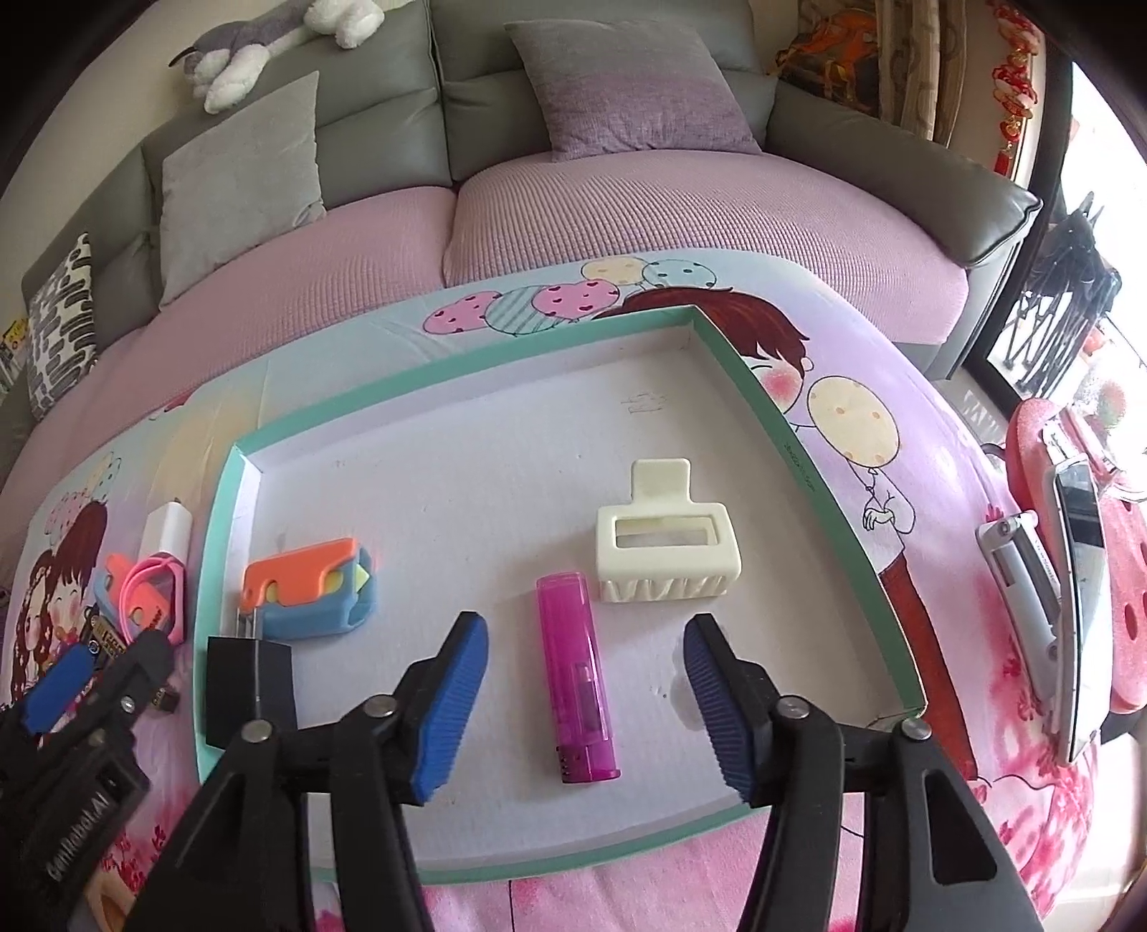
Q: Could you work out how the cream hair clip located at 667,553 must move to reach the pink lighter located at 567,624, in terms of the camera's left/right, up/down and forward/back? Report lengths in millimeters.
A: Left: 35 mm, down: 28 mm, forward: 10 mm.
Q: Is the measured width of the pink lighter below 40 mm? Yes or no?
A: Yes.
